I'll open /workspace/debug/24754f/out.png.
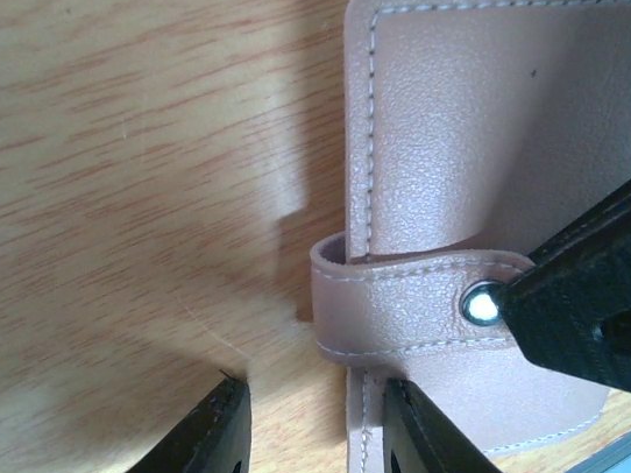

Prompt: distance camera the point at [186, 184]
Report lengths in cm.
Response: That's 7.4 cm.

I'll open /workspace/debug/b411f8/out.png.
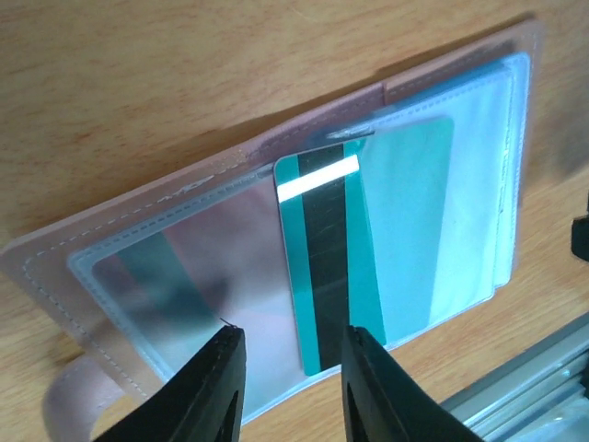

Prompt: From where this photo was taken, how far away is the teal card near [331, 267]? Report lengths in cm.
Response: Somewhere near 11.1 cm.

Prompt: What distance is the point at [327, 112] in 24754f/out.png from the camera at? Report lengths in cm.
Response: That's 7.8 cm.

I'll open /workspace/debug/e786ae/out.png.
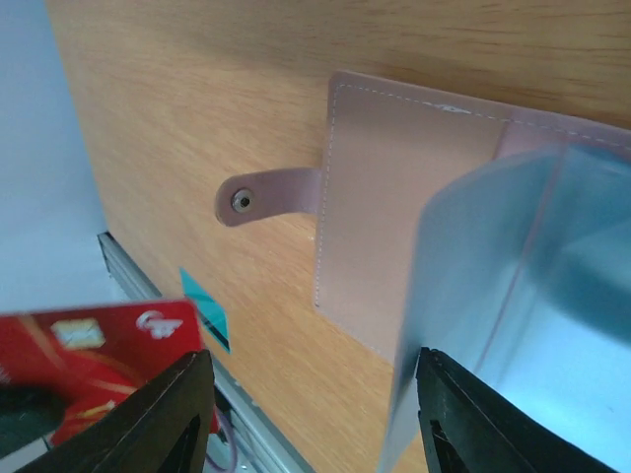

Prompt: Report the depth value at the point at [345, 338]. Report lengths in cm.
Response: 19.8 cm, roughly.

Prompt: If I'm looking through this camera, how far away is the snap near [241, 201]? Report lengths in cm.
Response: Somewhere near 15.0 cm.

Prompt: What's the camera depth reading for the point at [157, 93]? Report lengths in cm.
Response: 27.5 cm.

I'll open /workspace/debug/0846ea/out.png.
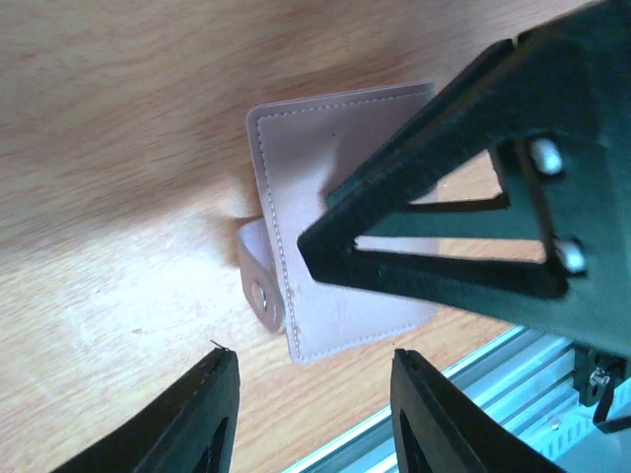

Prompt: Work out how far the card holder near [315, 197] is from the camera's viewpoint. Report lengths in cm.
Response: I'd say 13.9 cm.

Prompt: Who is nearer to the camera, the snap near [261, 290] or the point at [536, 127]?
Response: The point at [536, 127] is closer to the camera.

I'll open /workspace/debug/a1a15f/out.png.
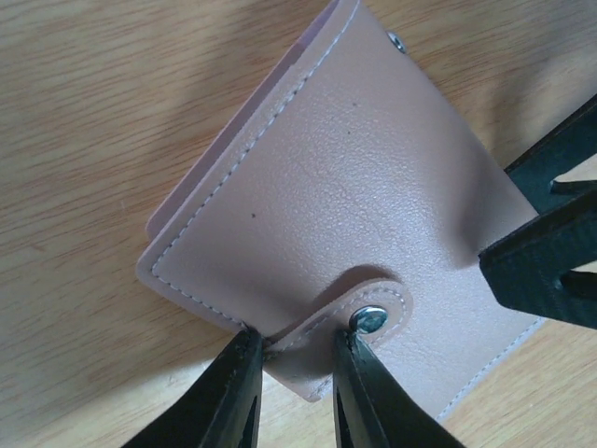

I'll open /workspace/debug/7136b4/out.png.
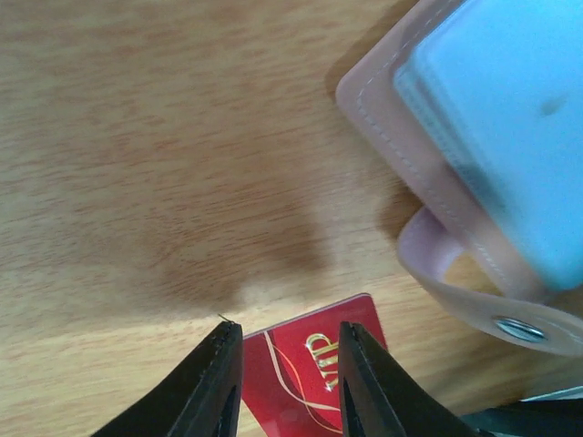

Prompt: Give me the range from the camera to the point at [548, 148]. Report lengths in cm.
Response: Looks like 8.5 cm.

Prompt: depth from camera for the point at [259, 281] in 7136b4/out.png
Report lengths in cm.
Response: 10.2 cm or so.

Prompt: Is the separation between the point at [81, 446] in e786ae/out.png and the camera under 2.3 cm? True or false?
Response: False.

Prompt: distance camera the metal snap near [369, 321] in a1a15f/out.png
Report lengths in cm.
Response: 8.9 cm or so.

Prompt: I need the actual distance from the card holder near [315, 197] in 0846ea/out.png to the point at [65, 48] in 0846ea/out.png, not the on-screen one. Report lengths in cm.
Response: It's about 8.8 cm.

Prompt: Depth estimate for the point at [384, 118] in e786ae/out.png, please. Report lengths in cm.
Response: Estimated at 13.3 cm.

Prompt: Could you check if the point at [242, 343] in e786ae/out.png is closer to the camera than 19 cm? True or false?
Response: False.

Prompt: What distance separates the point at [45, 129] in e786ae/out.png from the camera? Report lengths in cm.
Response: Looks like 53.5 cm.

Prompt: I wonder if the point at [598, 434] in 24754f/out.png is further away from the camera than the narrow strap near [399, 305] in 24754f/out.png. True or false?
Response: True.

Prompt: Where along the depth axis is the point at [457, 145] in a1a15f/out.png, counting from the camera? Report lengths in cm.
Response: The camera is 8.4 cm from the point at [457, 145] in a1a15f/out.png.

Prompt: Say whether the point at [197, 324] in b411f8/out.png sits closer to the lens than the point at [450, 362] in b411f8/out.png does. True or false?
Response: True.

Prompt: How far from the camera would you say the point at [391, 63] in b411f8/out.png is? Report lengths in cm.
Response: Around 9.8 cm.

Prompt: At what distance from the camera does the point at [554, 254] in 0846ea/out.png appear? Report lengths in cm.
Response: About 8.2 cm from the camera.

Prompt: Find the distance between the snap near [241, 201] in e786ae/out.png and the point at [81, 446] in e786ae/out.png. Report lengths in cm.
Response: Roughly 10.4 cm.

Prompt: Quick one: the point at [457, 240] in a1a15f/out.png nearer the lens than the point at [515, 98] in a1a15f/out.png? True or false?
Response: True.

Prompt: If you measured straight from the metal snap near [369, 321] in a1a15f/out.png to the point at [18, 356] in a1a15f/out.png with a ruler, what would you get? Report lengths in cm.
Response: Around 8.3 cm, point to point.

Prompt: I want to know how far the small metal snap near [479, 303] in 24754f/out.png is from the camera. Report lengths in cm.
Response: It's roughly 8.2 cm from the lens.

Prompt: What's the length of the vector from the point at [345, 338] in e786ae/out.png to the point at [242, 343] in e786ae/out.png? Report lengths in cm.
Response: Just about 13.9 cm.

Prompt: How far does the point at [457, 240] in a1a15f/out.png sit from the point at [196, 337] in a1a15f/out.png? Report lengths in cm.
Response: It comes to 7.2 cm.

